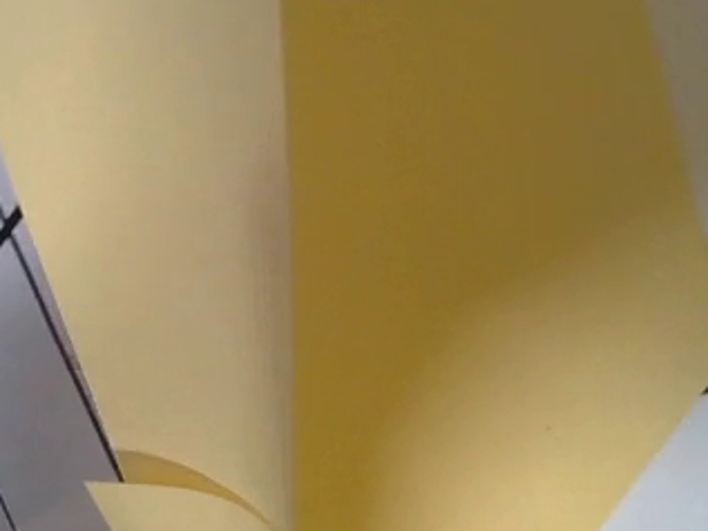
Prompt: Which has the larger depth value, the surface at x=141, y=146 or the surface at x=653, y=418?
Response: surface at x=141, y=146

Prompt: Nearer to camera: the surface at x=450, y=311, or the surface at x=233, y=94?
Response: surface at x=450, y=311

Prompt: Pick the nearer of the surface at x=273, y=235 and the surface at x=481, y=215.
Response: surface at x=481, y=215

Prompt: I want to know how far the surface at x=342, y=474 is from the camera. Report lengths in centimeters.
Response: 15.5

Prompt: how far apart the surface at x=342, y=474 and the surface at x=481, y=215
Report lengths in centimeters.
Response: 5.5

